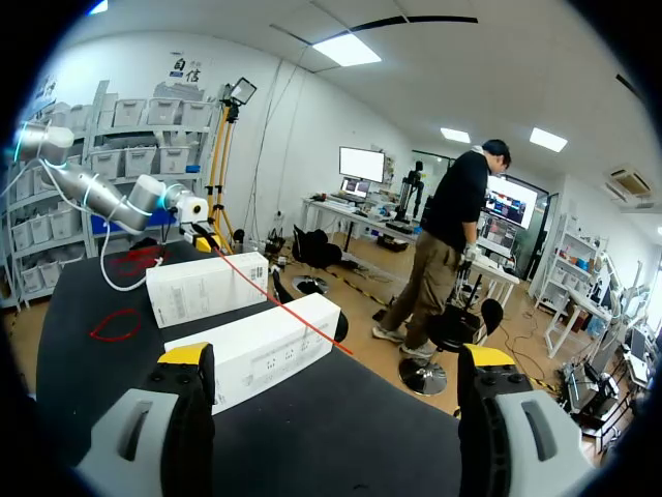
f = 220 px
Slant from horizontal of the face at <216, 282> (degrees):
90
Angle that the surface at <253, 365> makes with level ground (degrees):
89
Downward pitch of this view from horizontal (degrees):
19
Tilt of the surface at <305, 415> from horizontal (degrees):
0
